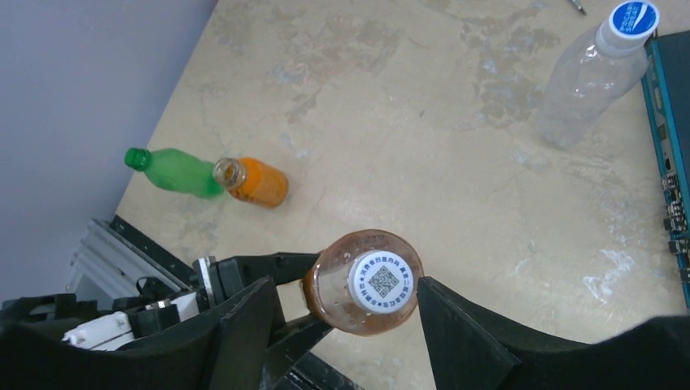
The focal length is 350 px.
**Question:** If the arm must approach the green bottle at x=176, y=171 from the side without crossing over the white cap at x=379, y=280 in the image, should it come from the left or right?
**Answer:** left

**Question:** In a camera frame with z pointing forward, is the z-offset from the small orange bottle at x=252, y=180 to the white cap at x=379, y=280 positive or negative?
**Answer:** negative

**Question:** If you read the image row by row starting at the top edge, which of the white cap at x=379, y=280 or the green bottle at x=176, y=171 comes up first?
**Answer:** the green bottle

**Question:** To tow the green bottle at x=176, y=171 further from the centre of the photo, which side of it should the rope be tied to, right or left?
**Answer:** left

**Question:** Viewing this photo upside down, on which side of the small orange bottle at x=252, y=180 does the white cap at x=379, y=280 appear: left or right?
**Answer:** left

